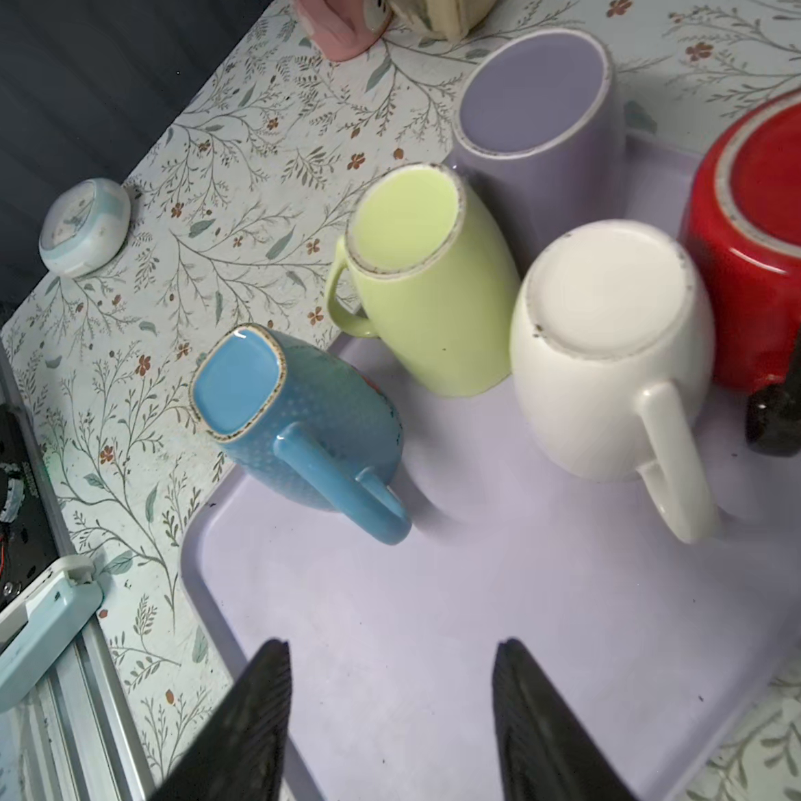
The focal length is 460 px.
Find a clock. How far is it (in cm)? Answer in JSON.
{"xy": [83, 225], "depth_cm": 45.8}
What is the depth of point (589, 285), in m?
0.158
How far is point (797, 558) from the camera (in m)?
0.190
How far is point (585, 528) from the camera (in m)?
0.226
